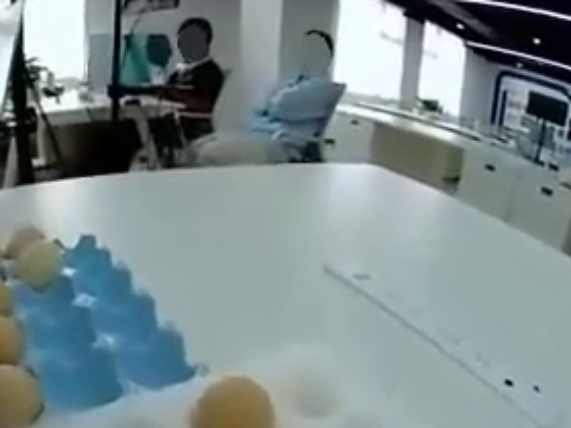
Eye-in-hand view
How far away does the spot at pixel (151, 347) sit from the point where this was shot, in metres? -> The spot at pixel (151, 347) sits about 0.258 metres away.
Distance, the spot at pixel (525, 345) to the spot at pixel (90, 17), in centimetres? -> They're about 469.3 centimetres apart.
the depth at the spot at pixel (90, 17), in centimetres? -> Looks like 387.6 centimetres.
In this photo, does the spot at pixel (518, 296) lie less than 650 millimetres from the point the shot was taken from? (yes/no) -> yes
